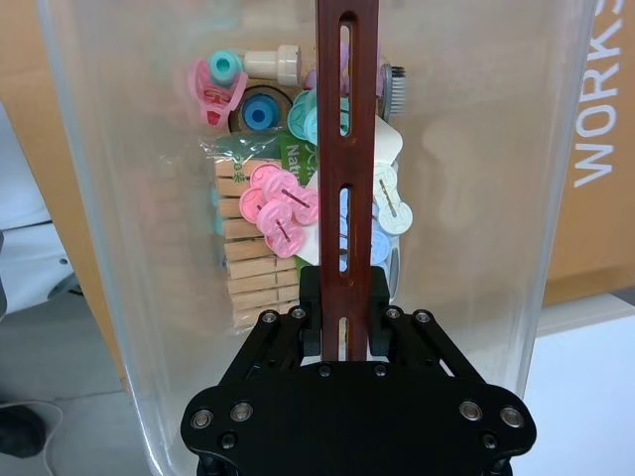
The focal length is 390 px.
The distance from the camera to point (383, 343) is 15.3 cm.
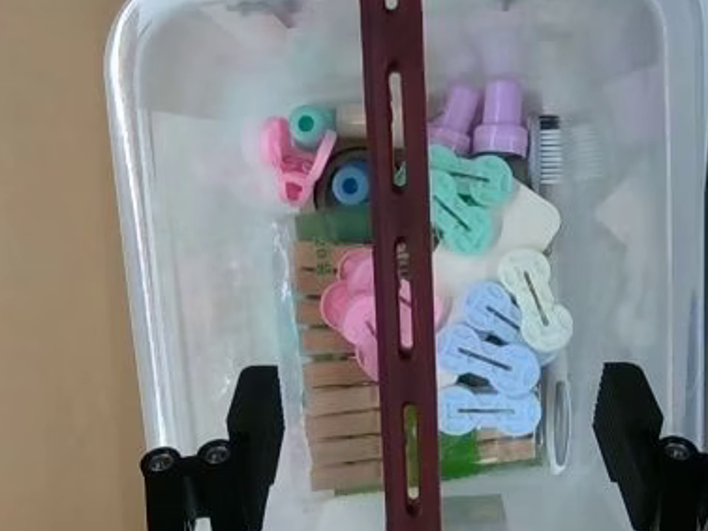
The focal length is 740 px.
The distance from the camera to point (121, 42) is 25.8 cm.
